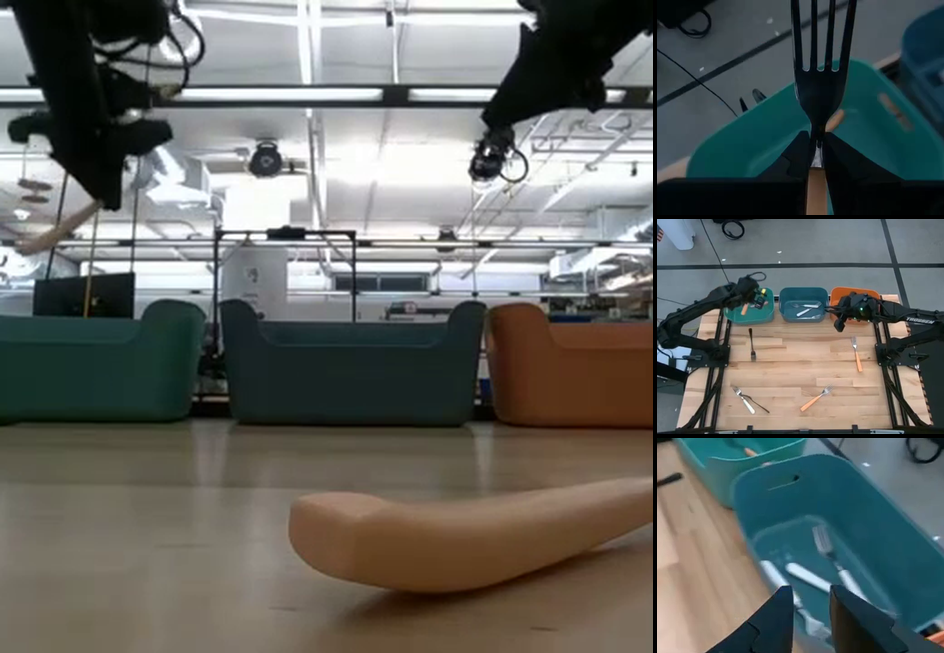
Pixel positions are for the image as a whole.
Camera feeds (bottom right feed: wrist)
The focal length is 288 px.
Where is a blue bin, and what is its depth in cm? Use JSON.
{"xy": [860, 501], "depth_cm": 41.8}
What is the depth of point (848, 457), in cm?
208.9
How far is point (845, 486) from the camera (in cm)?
43.5
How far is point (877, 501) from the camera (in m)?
0.392
